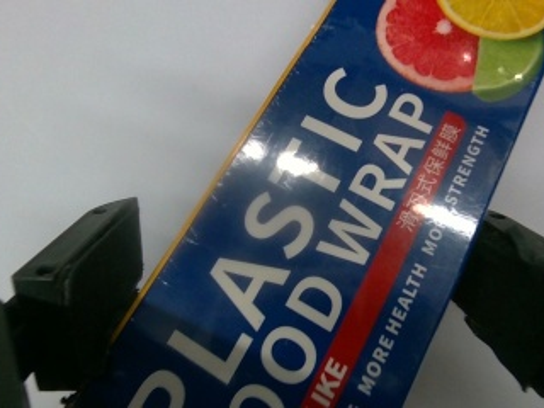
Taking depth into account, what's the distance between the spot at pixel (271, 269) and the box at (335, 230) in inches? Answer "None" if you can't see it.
approx. 0.6 inches
